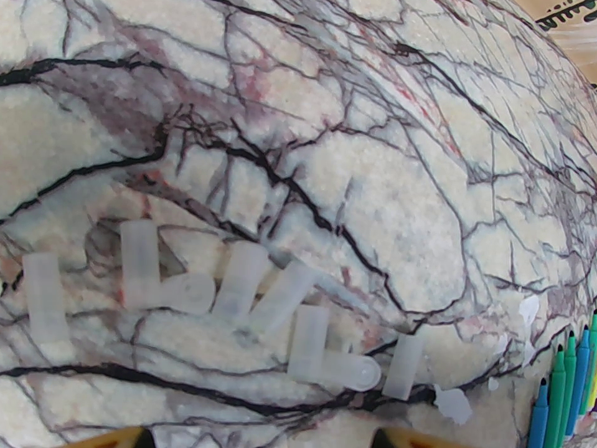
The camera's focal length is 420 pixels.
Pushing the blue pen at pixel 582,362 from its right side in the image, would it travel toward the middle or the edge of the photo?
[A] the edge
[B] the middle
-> [B] the middle
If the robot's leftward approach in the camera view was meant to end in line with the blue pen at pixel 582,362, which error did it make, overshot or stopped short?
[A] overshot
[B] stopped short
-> [A] overshot
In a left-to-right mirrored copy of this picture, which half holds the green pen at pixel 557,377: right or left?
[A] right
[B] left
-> [B] left
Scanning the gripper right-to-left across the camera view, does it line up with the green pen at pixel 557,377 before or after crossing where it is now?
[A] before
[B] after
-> [A] before
